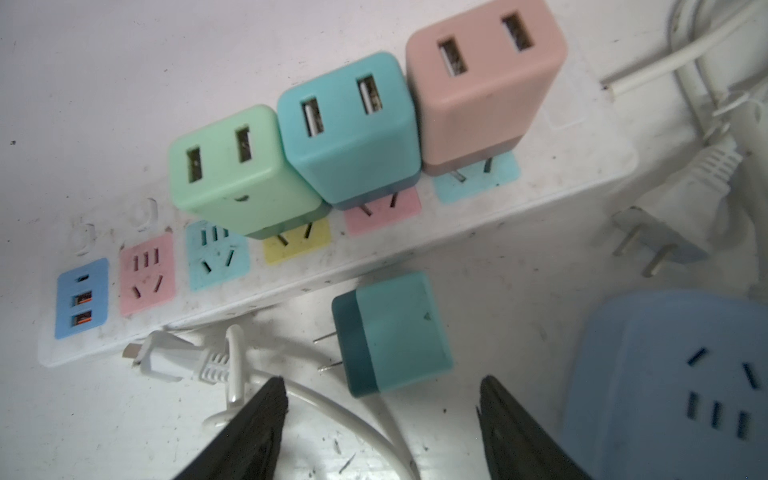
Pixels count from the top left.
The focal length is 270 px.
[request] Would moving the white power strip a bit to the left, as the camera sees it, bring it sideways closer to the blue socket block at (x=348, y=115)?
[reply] yes
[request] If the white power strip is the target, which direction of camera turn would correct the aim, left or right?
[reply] right
